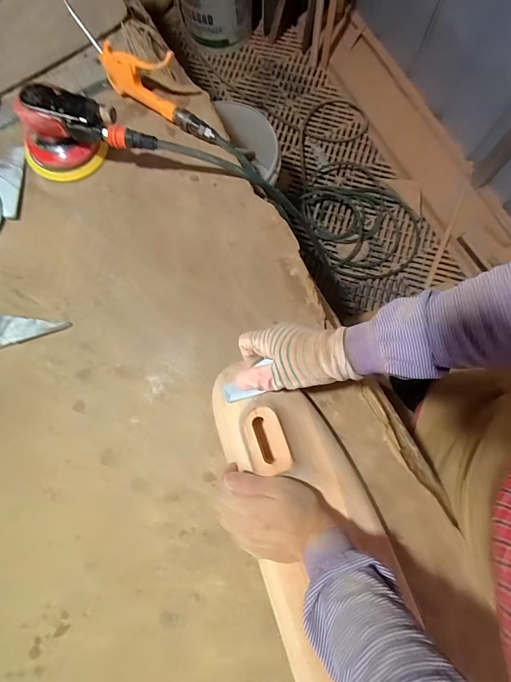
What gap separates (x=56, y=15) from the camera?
61.1 cm

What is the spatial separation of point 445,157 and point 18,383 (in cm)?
172.7

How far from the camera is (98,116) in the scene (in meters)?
0.474

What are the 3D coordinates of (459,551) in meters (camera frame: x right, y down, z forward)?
(0.239, 0.247, 0.416)

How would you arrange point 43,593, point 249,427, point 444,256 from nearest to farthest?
1. point 249,427
2. point 43,593
3. point 444,256

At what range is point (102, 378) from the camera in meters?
0.473

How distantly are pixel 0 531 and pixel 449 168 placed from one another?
5.907 ft

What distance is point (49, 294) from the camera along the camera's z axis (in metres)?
0.499

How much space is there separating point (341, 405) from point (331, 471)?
8.7cm

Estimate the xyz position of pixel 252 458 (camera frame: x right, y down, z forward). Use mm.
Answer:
(-2, 124, 379)

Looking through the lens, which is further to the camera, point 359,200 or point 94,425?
point 359,200

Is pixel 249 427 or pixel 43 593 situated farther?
pixel 43 593

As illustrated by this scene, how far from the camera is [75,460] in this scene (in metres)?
0.452

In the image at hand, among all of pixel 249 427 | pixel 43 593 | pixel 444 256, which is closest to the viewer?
pixel 249 427

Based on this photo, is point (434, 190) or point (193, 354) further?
point (434, 190)

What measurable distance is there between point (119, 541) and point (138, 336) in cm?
25.1

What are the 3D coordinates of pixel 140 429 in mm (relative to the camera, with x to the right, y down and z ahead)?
(-145, 112, 458)

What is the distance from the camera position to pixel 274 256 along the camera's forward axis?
0.503 meters

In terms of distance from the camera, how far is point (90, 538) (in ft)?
1.431

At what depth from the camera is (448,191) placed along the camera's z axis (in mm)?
1428

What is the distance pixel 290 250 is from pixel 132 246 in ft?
0.731

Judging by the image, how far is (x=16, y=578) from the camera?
1.414 ft

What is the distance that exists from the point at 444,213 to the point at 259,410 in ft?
4.506
